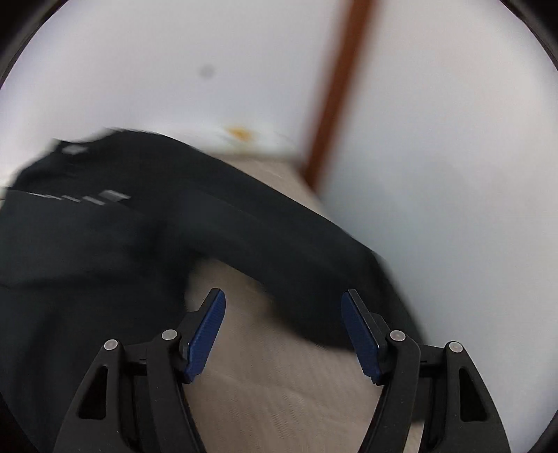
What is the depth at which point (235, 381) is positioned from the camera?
0.504 feet

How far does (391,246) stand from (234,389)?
1.153 ft

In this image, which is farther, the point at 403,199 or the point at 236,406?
the point at 403,199

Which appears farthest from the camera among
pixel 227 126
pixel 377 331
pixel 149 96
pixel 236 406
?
pixel 227 126

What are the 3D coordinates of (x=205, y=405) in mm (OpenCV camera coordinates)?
(-65, 144, 131)

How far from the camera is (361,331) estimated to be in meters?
0.083

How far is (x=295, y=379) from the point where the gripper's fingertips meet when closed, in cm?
10.4

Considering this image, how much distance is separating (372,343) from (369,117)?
434 mm

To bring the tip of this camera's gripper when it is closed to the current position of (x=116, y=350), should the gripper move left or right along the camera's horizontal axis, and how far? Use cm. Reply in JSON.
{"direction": "left", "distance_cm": 6.4}

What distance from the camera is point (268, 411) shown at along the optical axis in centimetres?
13.9

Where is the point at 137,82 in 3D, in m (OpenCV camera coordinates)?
(-0.264, -0.280, 0.246)

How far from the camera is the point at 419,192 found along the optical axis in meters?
0.302

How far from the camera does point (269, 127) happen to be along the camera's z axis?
420 mm

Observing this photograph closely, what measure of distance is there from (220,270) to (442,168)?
349mm

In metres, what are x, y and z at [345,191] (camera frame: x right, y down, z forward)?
(0.144, -0.104, 0.474)

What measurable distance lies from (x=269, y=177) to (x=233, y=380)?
0.334 meters

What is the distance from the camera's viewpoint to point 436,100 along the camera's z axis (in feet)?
0.746

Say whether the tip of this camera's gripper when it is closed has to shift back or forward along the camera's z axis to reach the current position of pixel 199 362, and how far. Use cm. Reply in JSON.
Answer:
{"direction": "back", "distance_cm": 6.1}

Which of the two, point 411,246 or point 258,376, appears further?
point 411,246

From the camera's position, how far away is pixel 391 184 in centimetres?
35.3

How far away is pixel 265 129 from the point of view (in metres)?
0.420

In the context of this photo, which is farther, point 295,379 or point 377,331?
point 295,379

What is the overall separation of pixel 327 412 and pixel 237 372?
0.306ft

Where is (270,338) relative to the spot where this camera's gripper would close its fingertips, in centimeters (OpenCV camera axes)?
(-1.3, 6.2, 6.1)

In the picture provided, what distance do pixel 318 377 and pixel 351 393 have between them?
0.041m

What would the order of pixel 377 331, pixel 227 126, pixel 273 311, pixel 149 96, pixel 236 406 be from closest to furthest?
1. pixel 377 331
2. pixel 236 406
3. pixel 273 311
4. pixel 149 96
5. pixel 227 126

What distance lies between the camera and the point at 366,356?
71mm
